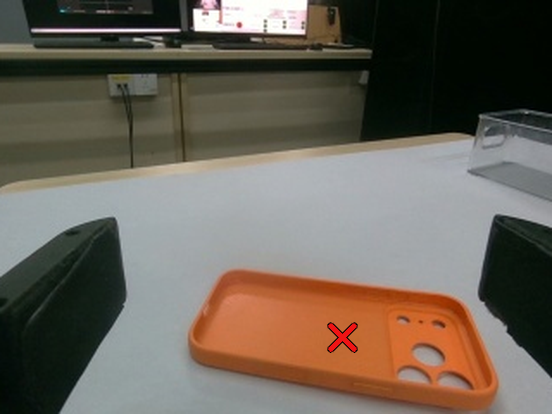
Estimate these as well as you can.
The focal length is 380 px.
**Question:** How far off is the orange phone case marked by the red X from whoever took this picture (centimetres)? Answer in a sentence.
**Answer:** The picture puts the orange phone case marked by the red X at a depth of 21.6 cm.

